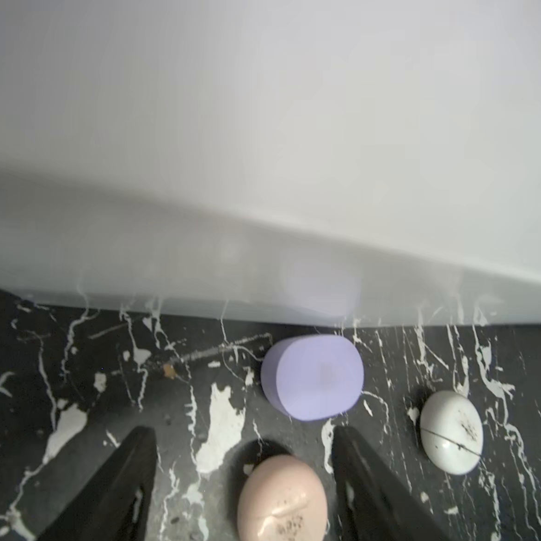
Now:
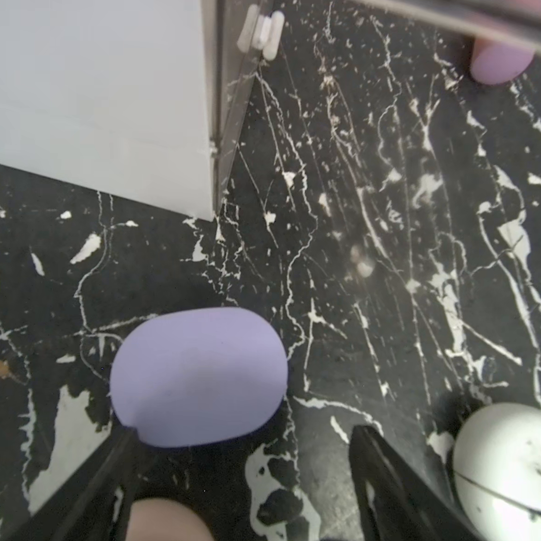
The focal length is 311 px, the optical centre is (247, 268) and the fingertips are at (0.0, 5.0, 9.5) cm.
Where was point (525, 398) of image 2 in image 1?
[450, 388]
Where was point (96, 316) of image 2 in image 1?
[232, 333]
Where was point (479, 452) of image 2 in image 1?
[436, 416]
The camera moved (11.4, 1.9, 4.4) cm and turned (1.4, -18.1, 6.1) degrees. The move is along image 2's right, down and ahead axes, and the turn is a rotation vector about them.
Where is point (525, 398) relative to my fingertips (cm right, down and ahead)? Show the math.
Match in image 1: (450, 388)
Lens distortion: small
With the camera's turn undone = (450, 388) rotated by (-1.4, 18.1, -6.1) degrees = (657, 404)
Parallax in x = 657 - 525 = 132 px
Pixels from centre = 657 - 247 = 410 px
Depth = (focal length * move right - pixels from centre * move ahead) / parallax = (311 * 11.4 - 410 * 4.4) / 132 = (3545.4 - 1804) / 132 = 1741.4 / 132 = 13.2 cm
Right of the camera ≈ 11.9 cm
Down from the camera ≈ 5.3 cm
From the fingertips = (right, down, depth) - fingertips = (11.9, 5.3, 13.2) - (0.0, 5.0, 9.5) = (11.9, 0.3, 3.7) cm
Would the fingertips close on that exact spot? no
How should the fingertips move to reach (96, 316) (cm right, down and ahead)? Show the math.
Match in image 1: (232, 333)
Lens distortion: small
With the camera's turn undone = (232, 333) rotated by (-1.4, 18.1, -6.1) degrees = (340, 340)
Parallax in x = 340 - 96 = 244 px
Pixels from centre = 340 - 247 = 93 px
Depth = (focal length * move right - pixels from centre * move ahead) / parallax = (311 * 11.4 - 93 * 4.4) / 244 = (3545.4 - 409.2) / 244 = 3136.2 / 244 = 12.9 cm
Right of the camera = (x - centre x) * depth / focal length = (96 - 247) * 12.9 / 311 = -6.3 cm
Down from the camera = (y - centre y) * depth / focal length = (316 - 268) * 12.9 / 311 = 2.0 cm
From the fingertips = (right, down, depth) - fingertips = (-6.3, 2.0, 12.9) - (0.0, 5.0, 9.5) = (-6.3, -3.0, 3.4) cm
Would the fingertips close on that exact spot? no
